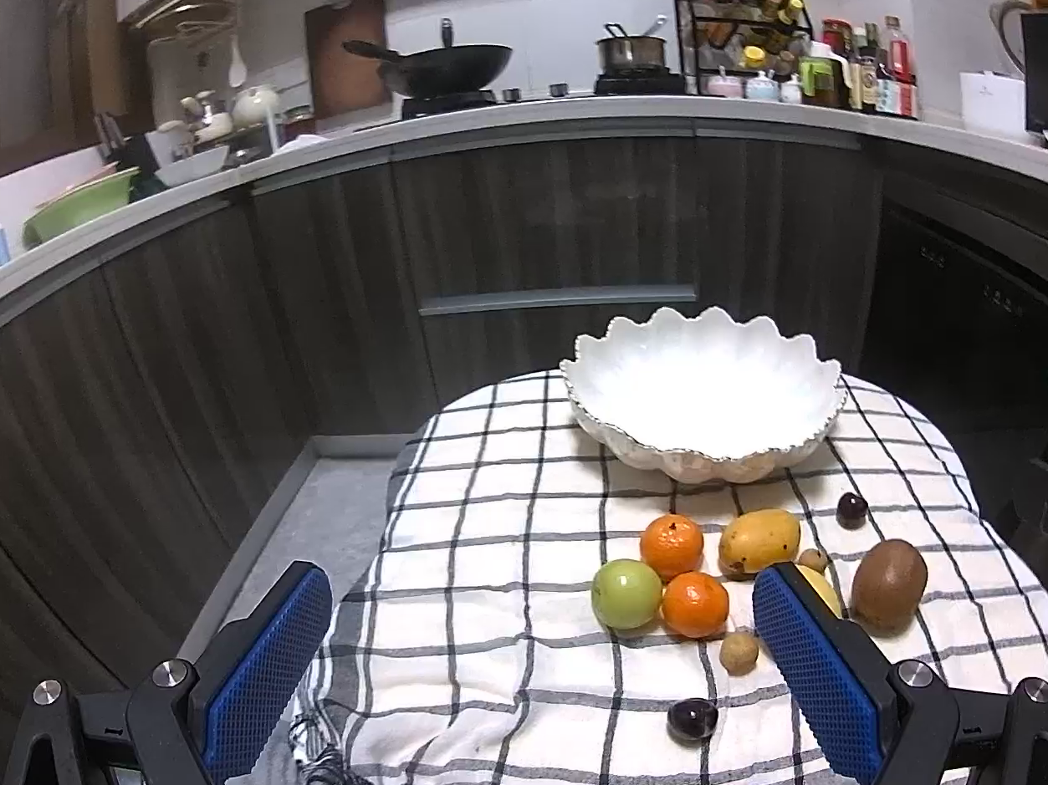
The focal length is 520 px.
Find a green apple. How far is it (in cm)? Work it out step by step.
Pixel: (626, 594)
Edges: (590, 596), (662, 596)
Size in the image = 662 − 590 = 72 px
Physical size ≈ 4.7 cm
Distance from the camera = focal length × physical size / size in the image = 520 × 4.7 / 72 = 33.9 cm
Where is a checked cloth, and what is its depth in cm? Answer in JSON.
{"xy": [513, 520], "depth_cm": 43.4}
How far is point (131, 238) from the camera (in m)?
0.65
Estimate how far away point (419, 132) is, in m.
0.85
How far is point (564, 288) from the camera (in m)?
1.04
